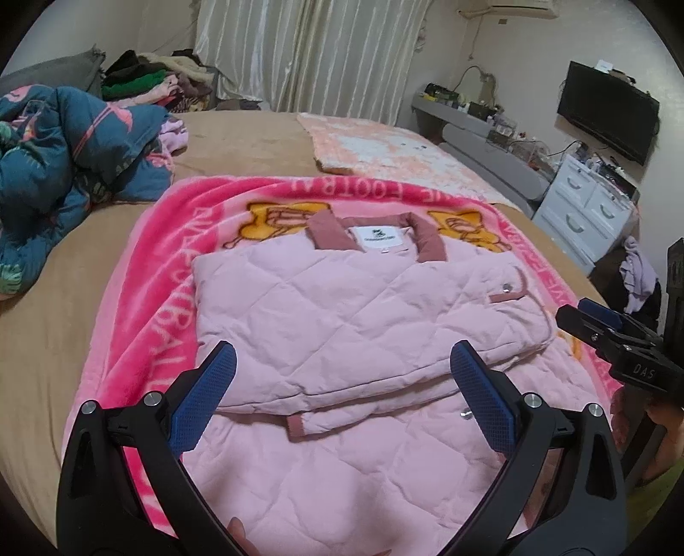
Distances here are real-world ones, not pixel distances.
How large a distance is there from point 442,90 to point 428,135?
1.859ft

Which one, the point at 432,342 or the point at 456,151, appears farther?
the point at 456,151

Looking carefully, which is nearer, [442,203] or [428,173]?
[442,203]

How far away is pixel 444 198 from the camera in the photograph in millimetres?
614

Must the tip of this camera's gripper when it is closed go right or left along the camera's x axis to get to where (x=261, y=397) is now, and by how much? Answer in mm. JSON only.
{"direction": "left", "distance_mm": 61}

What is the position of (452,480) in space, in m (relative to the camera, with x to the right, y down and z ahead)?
(0.102, 0.191, 0.168)

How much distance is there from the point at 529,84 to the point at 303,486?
8.717 feet

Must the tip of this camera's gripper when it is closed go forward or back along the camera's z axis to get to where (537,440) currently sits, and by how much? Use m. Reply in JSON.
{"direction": "back", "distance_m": 0.085}

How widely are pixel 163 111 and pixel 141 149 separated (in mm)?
229

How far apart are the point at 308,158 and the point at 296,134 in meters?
0.299

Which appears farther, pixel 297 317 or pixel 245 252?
pixel 245 252

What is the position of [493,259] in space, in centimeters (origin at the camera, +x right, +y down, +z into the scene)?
(26.3, -2.1, 39.8)

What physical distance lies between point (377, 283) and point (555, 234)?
1.562 m

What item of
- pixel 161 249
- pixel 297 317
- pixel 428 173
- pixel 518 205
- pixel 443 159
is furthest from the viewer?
pixel 518 205

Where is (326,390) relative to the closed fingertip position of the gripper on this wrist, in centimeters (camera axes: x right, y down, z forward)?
(-1.1, 5.8, 6.0)

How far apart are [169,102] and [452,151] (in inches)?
88.29

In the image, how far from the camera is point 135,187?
442 mm

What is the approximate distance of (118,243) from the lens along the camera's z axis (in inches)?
14.05

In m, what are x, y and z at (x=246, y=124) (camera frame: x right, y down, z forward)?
(-0.420, -0.655, 0.988)

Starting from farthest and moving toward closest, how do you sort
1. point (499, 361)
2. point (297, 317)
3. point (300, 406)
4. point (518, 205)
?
1. point (518, 205)
2. point (499, 361)
3. point (297, 317)
4. point (300, 406)

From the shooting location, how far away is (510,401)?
6.6cm

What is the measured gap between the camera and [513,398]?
0.067 meters

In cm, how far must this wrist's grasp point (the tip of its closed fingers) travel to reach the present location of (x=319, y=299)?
12.0

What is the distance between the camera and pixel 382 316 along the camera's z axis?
9.72 inches

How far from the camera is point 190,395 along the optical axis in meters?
0.071

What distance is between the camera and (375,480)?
169 mm

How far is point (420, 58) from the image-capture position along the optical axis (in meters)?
2.015
